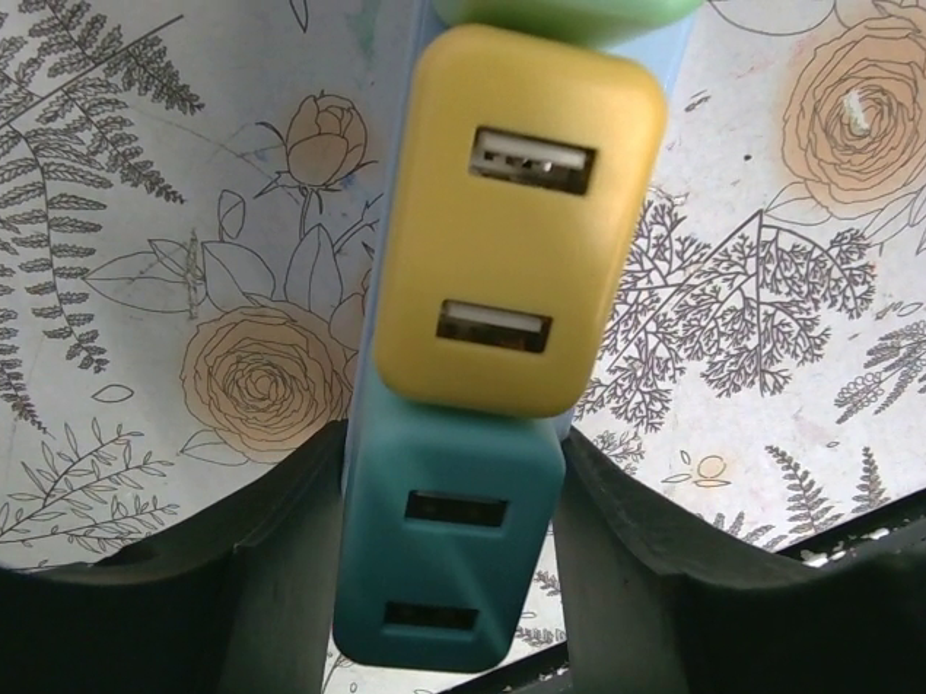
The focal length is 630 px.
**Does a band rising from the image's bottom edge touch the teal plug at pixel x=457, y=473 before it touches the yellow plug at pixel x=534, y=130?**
Yes.

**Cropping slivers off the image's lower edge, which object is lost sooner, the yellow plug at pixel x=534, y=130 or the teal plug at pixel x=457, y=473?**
The teal plug.

